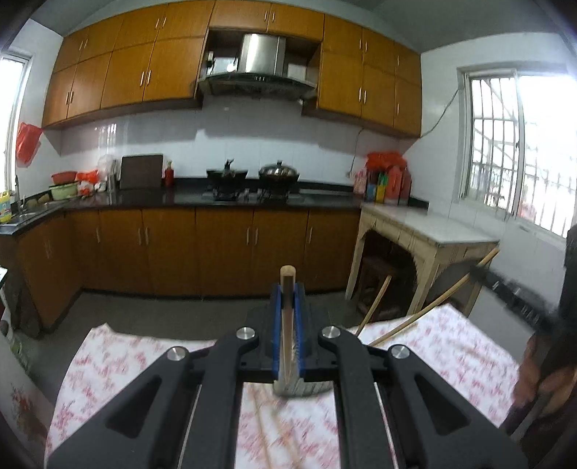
Input: How far back from the lens is the surface at <329, 131> (meters)?
Output: 1.95
Input: Point to a pink floral cloth, then give the depth in meters.
Output: <452, 346>, 0.49 meters
Input: Which of the surface at <177, 338> and the surface at <324, 157> is at the front, depth-wise?
Output: surface at <177, 338>
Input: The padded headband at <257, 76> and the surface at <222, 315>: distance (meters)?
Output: No padded headband in view
